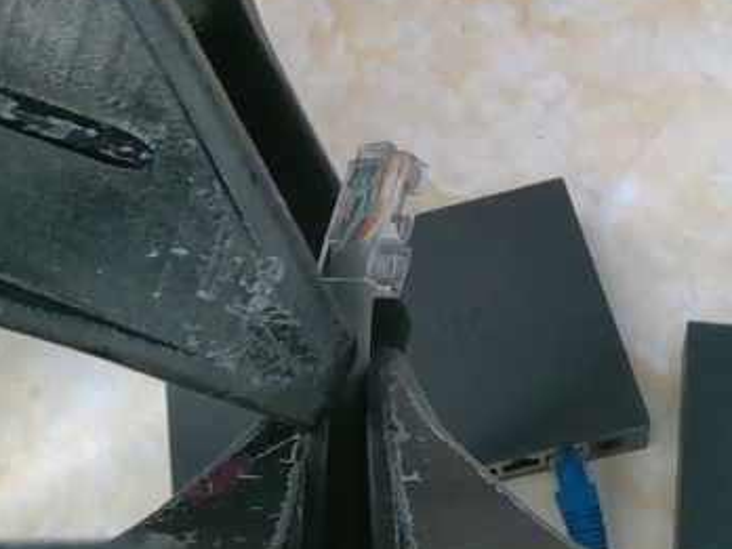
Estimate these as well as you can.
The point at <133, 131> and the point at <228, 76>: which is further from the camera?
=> The point at <228, 76>
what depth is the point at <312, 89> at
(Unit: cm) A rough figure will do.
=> Approximately 42 centimetres
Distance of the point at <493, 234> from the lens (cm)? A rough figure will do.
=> Approximately 33 centimetres
